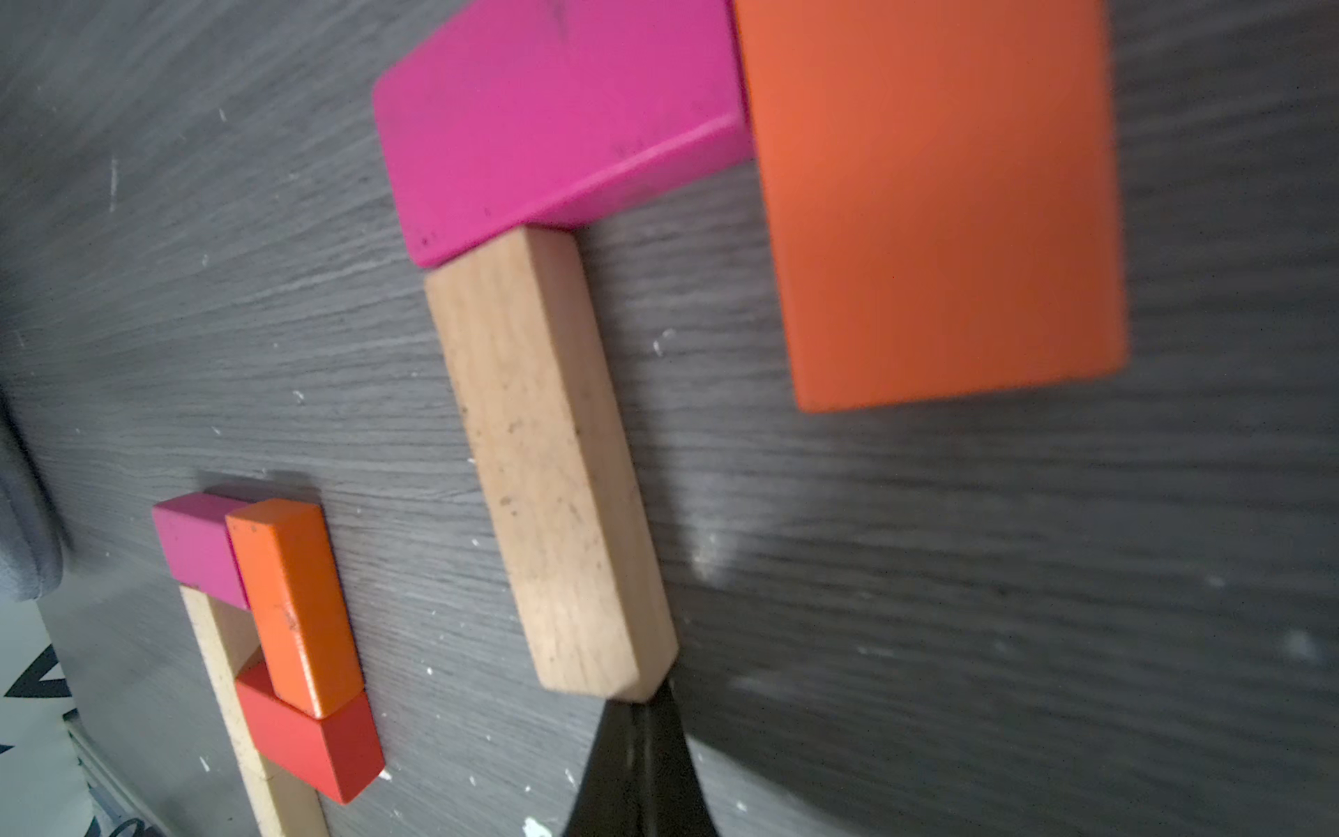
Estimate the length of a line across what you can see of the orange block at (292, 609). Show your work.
Physical size ≈ 2.6 cm
Opposite edges: (255, 620), (342, 595)
Apparent size = √((342 - 255)² + (620 - 595)²) = 91 px
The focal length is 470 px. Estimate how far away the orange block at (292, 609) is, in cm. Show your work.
Distance from the camera = focal length × physical size / apparent size = 470 × 2.6 / 91 = 13.4 cm
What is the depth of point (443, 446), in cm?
10.8
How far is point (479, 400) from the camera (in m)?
0.079
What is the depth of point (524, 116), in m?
0.063
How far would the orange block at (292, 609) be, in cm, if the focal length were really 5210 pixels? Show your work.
Distance from the camera = focal length × physical size / apparent size = 5210 × 2.6 / 91 = 148.9 cm
